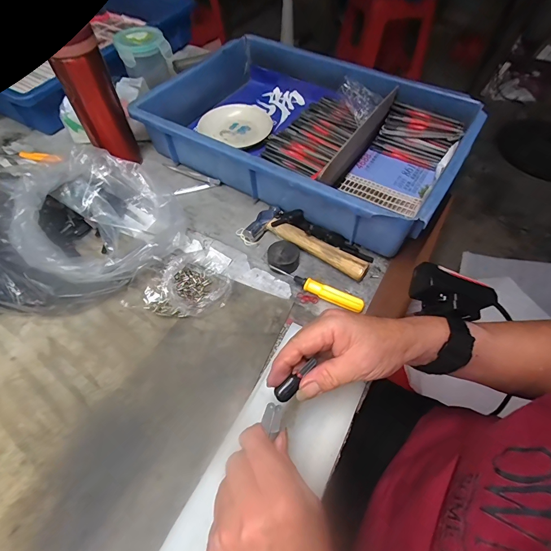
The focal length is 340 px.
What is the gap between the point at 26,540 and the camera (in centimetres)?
27.2

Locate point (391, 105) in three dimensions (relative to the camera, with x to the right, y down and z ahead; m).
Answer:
(0.183, -0.268, 0.533)

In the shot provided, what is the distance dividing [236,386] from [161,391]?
0.073 meters

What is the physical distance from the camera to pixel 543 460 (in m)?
0.198

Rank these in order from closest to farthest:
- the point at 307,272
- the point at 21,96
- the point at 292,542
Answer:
the point at 292,542 → the point at 307,272 → the point at 21,96

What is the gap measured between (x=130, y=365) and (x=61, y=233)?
203 mm

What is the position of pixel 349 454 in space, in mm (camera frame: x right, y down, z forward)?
(83, 200, 379)

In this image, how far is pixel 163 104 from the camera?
0.520 metres

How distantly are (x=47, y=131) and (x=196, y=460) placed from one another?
0.584m

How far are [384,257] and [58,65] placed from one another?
449mm

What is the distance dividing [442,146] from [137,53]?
50.5 cm

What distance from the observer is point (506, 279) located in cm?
83.2

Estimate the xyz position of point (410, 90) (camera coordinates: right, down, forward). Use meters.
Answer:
(0.208, -0.286, 0.522)

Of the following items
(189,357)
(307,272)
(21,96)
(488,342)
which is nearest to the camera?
(488,342)

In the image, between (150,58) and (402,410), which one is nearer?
(402,410)

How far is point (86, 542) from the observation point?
0.886 feet

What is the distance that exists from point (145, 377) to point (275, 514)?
19.9cm

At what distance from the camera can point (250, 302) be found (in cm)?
39.1

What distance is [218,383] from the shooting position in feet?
1.102

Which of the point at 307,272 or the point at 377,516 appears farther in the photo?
the point at 307,272

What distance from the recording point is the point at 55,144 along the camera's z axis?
0.562 meters

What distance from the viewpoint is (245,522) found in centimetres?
19.3

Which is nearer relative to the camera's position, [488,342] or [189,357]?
[488,342]
